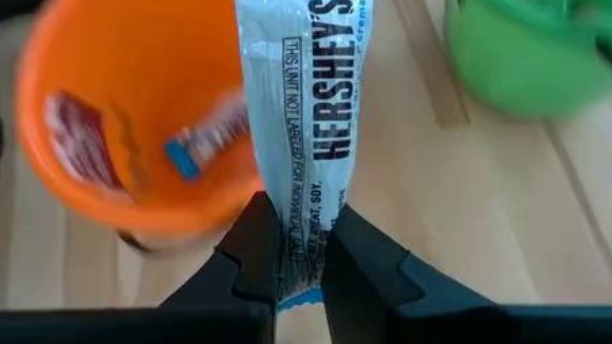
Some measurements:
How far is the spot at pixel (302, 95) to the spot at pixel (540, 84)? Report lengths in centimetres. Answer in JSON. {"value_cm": 20.7}
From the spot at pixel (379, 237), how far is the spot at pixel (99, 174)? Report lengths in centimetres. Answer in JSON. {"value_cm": 18.3}
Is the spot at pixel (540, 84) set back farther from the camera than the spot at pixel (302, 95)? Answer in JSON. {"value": true}
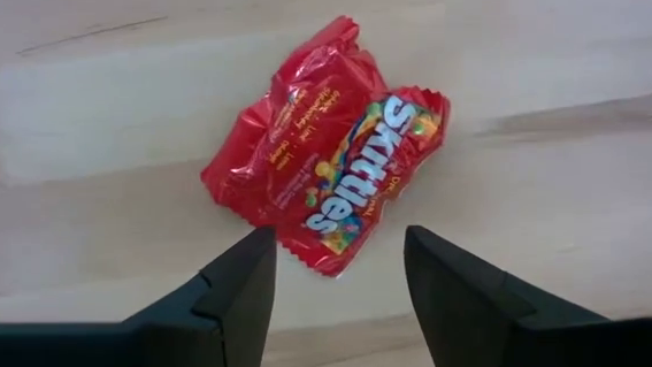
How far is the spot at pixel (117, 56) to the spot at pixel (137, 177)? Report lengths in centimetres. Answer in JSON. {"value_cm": 4.6}
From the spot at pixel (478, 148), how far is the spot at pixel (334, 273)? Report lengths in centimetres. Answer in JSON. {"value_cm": 7.5}
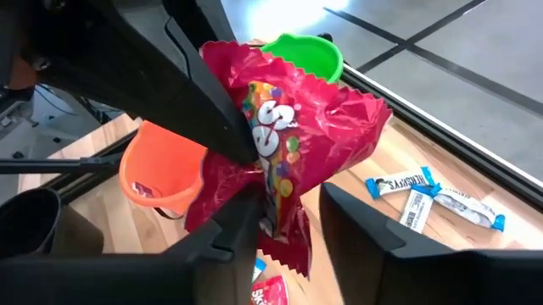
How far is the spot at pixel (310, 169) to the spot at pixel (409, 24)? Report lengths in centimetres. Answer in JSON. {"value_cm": 236.1}
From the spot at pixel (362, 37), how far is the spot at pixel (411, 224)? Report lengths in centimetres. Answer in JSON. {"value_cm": 199.8}
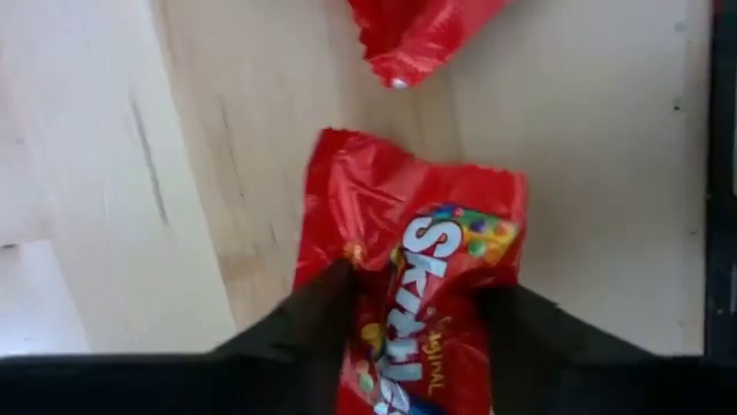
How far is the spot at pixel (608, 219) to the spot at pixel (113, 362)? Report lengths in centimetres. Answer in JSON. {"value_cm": 11.5}
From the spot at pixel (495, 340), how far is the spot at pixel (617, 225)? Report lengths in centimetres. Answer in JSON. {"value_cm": 5.5}
